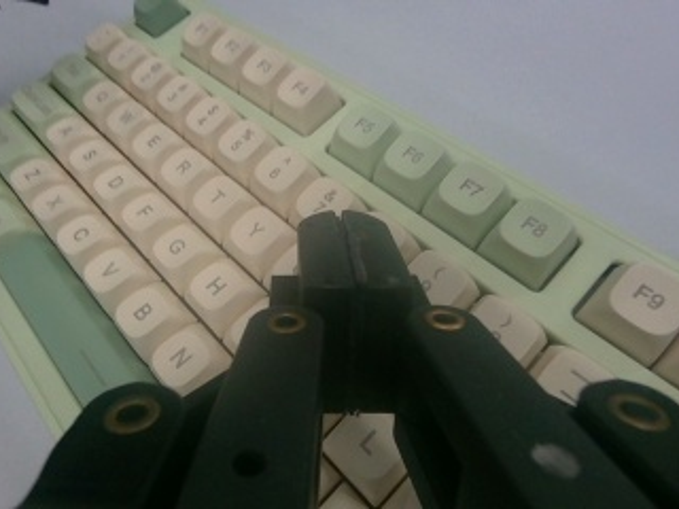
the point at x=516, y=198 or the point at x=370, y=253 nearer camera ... the point at x=370, y=253
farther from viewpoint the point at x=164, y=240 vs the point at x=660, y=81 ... the point at x=660, y=81
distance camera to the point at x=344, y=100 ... 158 millimeters
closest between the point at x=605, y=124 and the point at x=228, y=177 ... the point at x=228, y=177
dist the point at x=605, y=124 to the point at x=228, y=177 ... 147 millimeters
